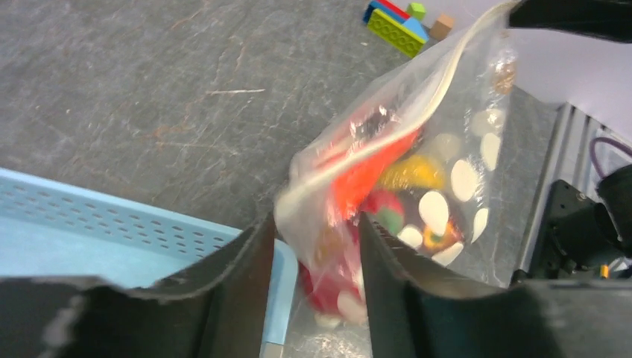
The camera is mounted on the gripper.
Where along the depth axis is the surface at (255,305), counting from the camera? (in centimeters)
It's about 10.3 centimeters away.
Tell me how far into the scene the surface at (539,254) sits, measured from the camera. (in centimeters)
37.8 centimeters or so.
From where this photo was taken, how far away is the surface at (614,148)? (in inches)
It's 21.3 inches away.
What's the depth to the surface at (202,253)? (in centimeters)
The camera is 26.1 centimeters from the surface at (202,253).
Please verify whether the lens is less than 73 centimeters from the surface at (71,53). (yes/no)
Yes.
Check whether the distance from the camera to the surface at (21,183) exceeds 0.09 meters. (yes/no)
Yes.
